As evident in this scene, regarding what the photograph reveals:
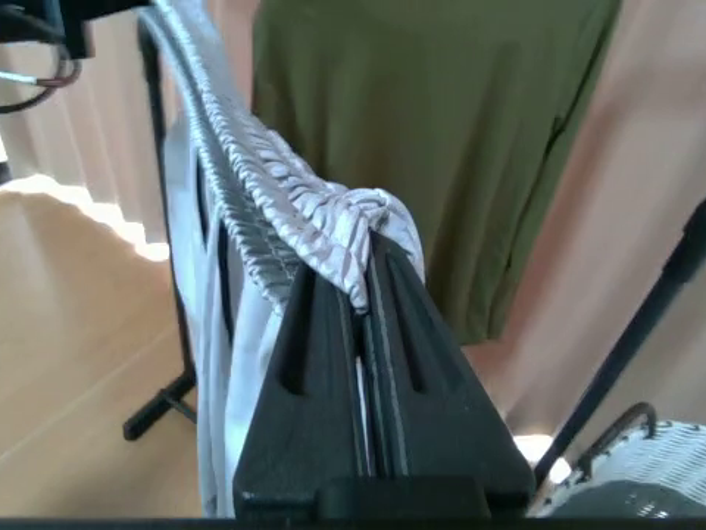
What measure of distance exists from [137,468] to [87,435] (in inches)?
5.75

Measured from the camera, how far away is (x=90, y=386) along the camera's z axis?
1.044 m

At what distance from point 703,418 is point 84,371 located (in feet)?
3.988

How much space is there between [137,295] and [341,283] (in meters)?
1.291

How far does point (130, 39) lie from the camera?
92.6 cm

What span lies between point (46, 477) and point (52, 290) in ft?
1.759

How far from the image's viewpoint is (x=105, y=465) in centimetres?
92.1

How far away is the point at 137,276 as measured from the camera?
1.296 metres

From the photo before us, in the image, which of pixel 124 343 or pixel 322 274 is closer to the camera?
pixel 322 274

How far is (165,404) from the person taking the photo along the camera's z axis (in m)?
1.016

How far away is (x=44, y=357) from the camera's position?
1091 mm

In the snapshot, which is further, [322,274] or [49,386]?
[49,386]

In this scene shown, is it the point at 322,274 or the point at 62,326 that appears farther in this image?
the point at 62,326

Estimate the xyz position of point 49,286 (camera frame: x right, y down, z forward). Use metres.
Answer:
(-0.841, 0.059, 1.246)

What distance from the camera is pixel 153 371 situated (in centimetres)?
108.6

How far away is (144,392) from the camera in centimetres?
104.7

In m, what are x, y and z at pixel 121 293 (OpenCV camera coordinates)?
(-0.632, 0.079, 1.248)

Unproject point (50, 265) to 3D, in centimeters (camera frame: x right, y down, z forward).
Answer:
(-87.3, 0.2, 130.0)

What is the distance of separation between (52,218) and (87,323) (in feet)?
1.604

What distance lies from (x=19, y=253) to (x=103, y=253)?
9.89 inches

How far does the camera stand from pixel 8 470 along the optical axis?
35.46 inches
